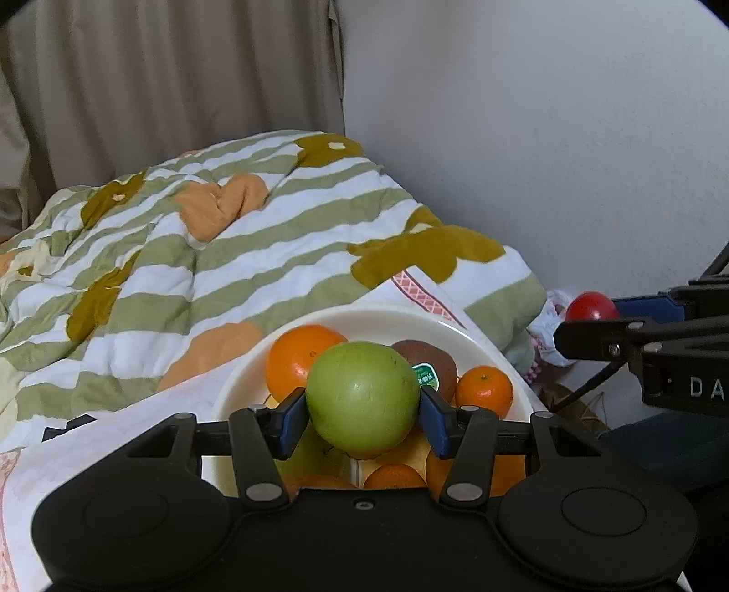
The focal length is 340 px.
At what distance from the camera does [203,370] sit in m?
0.406

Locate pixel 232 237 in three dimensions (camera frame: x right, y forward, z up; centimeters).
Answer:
(-27.1, 64.4, 16.4)

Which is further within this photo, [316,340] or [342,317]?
[342,317]

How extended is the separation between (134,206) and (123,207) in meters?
0.044

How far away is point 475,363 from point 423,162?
795mm

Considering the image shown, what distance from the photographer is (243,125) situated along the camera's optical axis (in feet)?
3.515

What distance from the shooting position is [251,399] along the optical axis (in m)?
0.207

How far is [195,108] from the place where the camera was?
915 millimetres

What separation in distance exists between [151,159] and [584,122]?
1.297 m

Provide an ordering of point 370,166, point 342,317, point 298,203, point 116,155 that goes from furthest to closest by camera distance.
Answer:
1. point 116,155
2. point 370,166
3. point 298,203
4. point 342,317

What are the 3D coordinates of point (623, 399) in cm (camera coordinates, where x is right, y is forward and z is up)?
(56.8, 57.6, -18.1)

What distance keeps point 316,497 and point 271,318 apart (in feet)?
1.354

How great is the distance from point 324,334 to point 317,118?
1246 millimetres

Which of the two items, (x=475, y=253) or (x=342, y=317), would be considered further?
(x=475, y=253)

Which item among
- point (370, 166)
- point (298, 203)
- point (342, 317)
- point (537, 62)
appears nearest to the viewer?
point (342, 317)

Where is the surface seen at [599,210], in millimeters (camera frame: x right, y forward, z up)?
(429, 492, 196)

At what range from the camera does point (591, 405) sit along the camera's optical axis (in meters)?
0.657

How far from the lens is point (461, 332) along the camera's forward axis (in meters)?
0.232

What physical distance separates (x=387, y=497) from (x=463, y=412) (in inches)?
2.15

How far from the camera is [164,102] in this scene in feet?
2.718

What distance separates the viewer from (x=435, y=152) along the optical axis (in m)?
0.808

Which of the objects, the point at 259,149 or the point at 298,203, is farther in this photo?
the point at 259,149

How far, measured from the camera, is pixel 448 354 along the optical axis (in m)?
0.217
